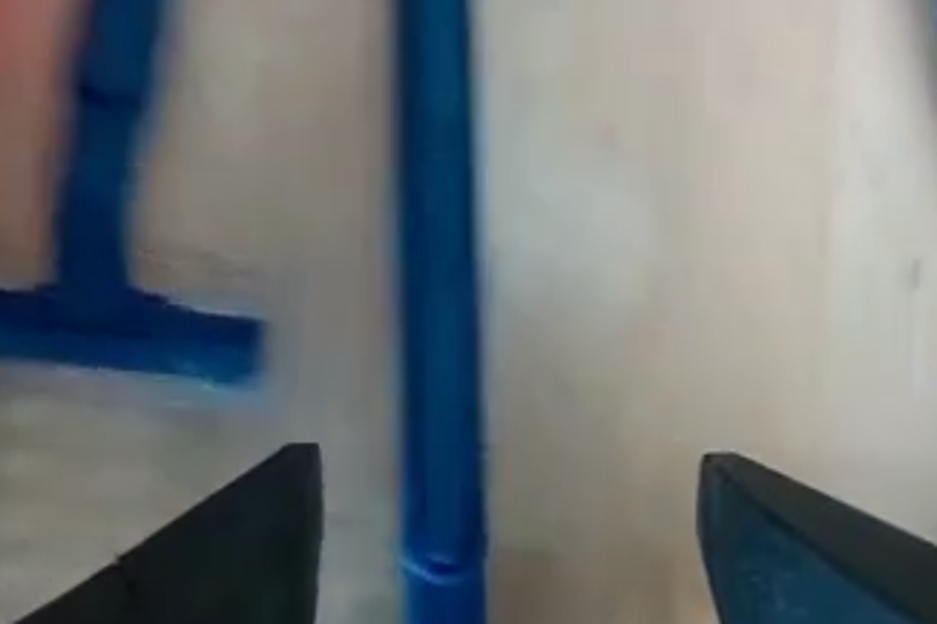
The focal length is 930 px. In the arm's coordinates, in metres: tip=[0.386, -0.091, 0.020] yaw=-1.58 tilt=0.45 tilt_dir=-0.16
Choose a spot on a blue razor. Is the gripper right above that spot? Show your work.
Blue razor: at (432, 346)
Spot straight below the gripper: (507, 484)
Offset right in the picture ≈ -0.010 m
Offset up in the picture ≈ 0.017 m
Picture right, in the arm's axes = (cos(yaw), sin(yaw)) = (cos(-1.58), sin(-1.58)) = (-0.009, -1.000)
Picture up, in the arm's axes = (-sin(yaw), cos(yaw)) = (1.000, -0.009)
Move = offset right · picture right + offset up · picture up = -0.010 · (-0.009, -1.000) + 0.017 · (1.000, -0.009) = (0.017, 0.010) m
Target = tip + move = (0.386, -0.091) + (0.017, 0.010) = (0.403, -0.081) m
Distance to move = √(0.017² + 0.010²) = 0.01972 m
Lined up (within 0.02 m)? 0.01972 < 0.02, so yes
